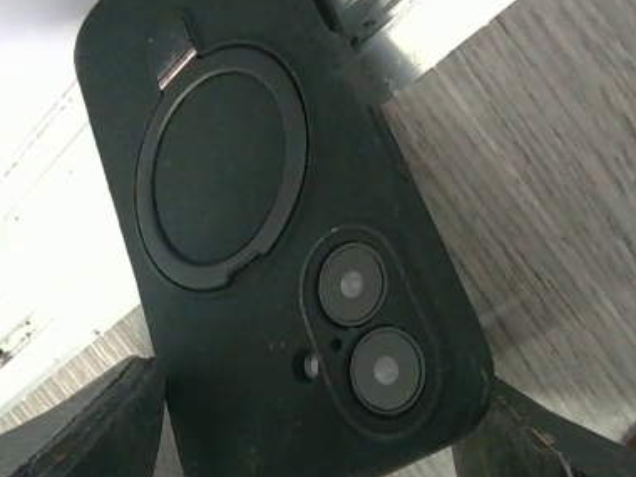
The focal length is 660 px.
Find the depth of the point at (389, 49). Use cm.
14.7

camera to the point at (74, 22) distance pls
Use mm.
191

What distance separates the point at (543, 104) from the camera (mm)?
126

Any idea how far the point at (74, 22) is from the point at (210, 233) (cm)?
8.6

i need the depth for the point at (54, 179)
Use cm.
24.4

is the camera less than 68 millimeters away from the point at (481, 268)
no

